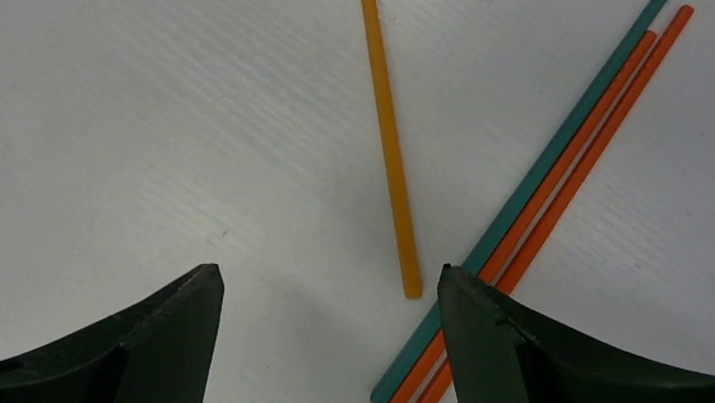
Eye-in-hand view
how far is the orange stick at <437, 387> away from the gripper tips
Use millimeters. 90
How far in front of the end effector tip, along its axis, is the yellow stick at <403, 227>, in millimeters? 40
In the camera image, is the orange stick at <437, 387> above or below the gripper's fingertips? Below
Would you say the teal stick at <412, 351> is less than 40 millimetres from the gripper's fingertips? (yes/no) No
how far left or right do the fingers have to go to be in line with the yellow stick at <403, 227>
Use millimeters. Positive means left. -29
